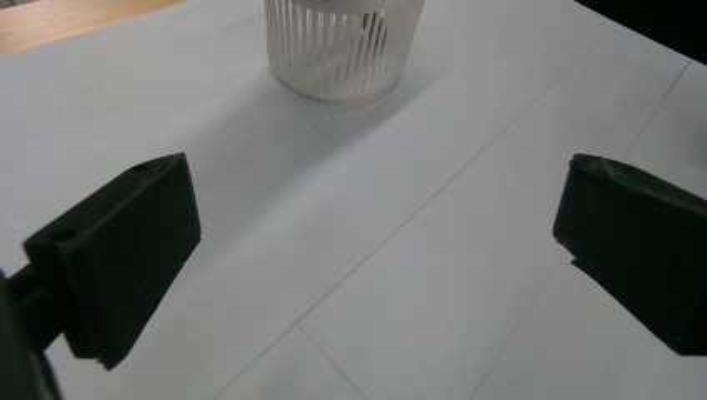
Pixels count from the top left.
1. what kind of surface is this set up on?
A flat, pale white-grey surface with thin dark lines, with a bit of wood showing at the top left.
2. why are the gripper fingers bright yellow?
They aren't, they're dark, nearly black.
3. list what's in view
A slatted white basket with something reddish-brown inside, two dark gripper fingers, and a pale surface with thin lines on it.
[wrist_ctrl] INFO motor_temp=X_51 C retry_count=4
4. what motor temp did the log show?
The log shows a motor temp of X_51 C.
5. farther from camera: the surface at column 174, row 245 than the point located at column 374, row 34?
no
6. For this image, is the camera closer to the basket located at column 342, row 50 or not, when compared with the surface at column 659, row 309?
no
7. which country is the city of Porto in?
Portugal
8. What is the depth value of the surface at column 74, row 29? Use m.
about 0.328 m
